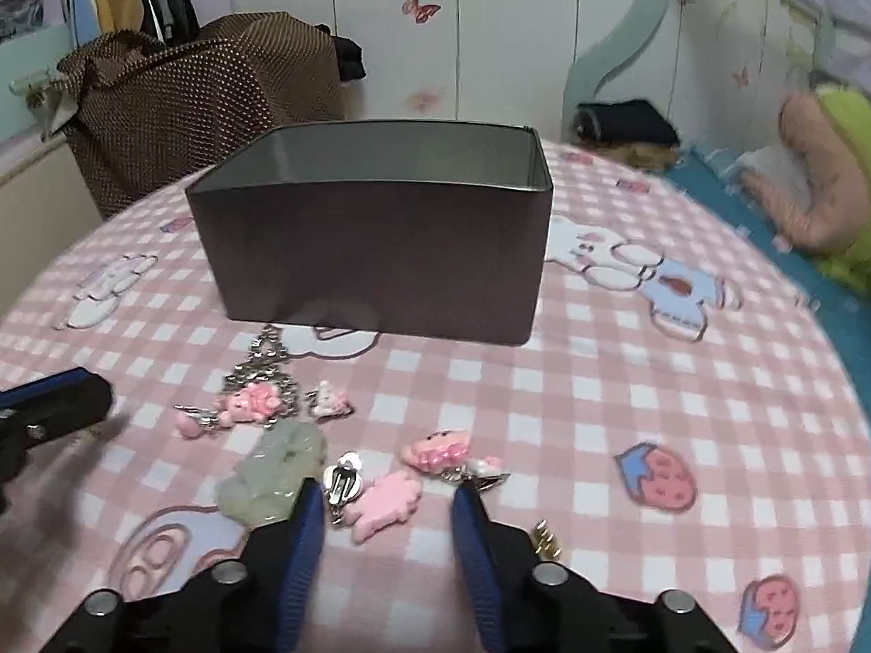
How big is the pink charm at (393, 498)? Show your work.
Real size ~ 2.5 cm
Opposite edges: (347, 522), (421, 484)
Apparent size = sqrt((421 - 347)**2 + (522 - 484)**2) = 83 px
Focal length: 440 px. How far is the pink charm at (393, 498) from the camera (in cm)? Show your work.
Depth = focal length * real size / apparent size = 440 * 2.5 / 83 = 13.3 cm
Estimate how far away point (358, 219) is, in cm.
14.8
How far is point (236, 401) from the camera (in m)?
0.156
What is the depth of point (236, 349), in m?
0.185
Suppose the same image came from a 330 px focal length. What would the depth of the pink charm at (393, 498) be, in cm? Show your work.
Depth = focal length * real size / apparent size = 330 * 2.5 / 83 = 9.9 cm
